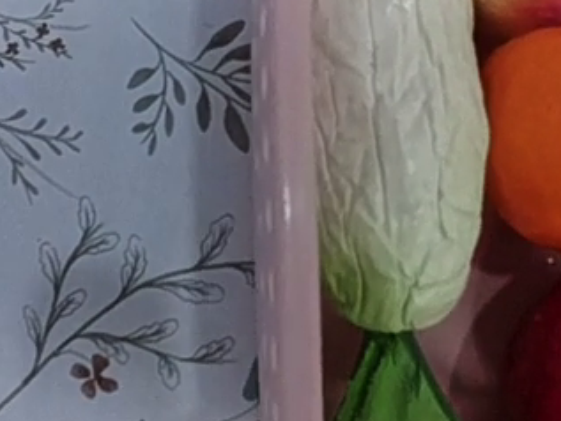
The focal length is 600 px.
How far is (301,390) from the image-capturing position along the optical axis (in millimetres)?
83

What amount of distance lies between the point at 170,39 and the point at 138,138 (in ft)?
0.101

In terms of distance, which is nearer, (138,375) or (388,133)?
(388,133)

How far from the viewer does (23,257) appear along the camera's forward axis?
0.154 meters

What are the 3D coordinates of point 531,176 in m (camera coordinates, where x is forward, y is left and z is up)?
(0.127, -0.056, 0.007)

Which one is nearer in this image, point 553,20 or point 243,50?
point 553,20

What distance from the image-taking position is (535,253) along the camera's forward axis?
0.540 feet

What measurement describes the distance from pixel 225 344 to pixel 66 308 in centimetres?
4.4

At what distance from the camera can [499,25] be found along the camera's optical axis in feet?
0.463

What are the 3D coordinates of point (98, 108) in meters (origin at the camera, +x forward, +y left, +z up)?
(0.162, 0.051, 0.028)

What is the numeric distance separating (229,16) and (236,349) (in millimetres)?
96

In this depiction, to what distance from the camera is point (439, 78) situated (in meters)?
0.114

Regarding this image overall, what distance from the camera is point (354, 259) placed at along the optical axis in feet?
0.379

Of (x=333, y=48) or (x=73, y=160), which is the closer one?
(x=333, y=48)

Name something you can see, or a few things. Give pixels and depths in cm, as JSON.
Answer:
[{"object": "pink basket", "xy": [282, 99], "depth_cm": 8.9}]

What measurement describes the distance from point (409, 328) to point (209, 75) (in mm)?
93

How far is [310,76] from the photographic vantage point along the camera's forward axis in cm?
8.9

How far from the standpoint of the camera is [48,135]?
6.24 inches
